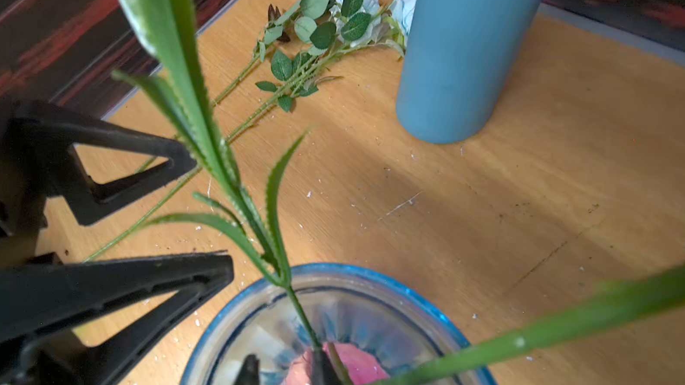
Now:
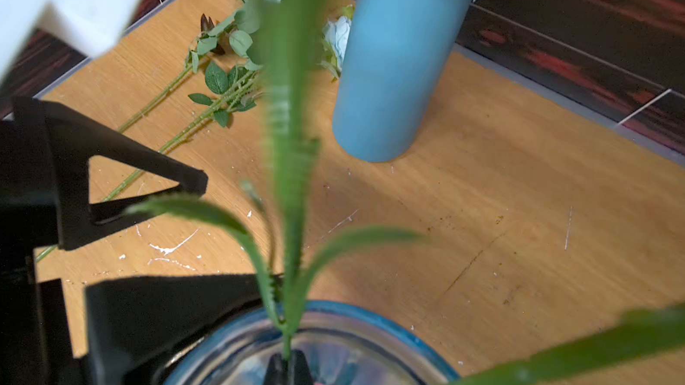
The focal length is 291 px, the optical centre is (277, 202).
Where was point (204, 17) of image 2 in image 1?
[272, 7]
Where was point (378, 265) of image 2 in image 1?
[439, 250]
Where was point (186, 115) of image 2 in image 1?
[253, 102]
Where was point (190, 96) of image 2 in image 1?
[257, 84]
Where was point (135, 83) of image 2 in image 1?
[209, 75]
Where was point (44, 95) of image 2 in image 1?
[133, 94]
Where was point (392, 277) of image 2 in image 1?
[454, 263]
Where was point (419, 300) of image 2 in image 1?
[484, 289]
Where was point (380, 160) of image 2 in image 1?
[448, 142]
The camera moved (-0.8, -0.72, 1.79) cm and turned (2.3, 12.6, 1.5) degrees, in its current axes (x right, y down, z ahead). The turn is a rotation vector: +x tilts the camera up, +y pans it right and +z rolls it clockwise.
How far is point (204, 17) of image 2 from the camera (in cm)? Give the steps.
Match in image 1: (272, 7)
Lens distortion: small, but non-square pixels can throw off triangulation
Depth by eye ≈ 44.4 cm
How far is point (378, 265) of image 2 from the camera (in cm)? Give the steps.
Match in image 1: (439, 250)
Lens distortion: small
With the camera's turn undone = (439, 250) rotated by (-2.3, -12.6, -1.5) degrees = (365, 254)
Shift in x = 365 - 378 = -13 px
Pixels from centre = 365 - 277 = 88 px
Depth = (focal length * move right - pixels from centre * move ahead) / shift = (291 * (-0.8) - 88 * 1.79) / (-13) = (-232.8 - 157.52) / (-13) = -390.32 / (-13) = 30.0 cm
